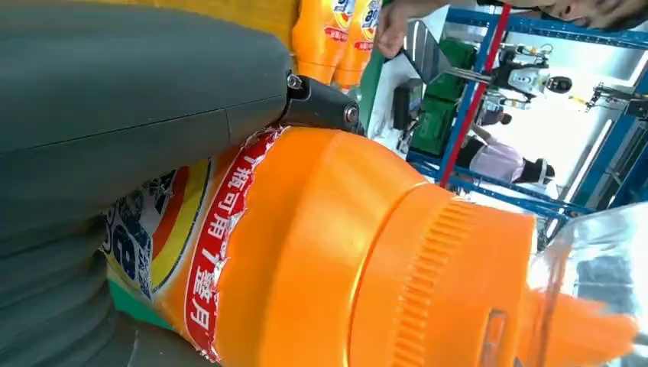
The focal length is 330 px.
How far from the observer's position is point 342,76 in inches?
20.97

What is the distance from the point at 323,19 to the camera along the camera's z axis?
0.444 m
